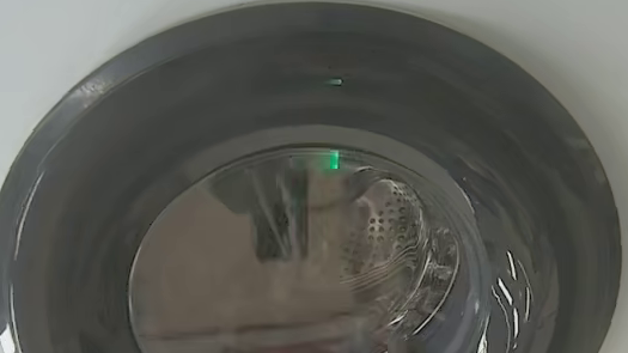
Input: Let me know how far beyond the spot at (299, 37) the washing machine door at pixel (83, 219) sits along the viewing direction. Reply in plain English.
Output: 5.9 cm.
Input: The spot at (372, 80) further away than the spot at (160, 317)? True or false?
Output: False.
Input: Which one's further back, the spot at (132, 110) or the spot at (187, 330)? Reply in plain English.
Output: The spot at (187, 330) is farther.
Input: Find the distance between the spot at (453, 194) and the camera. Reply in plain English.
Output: Looks like 42.7 cm.
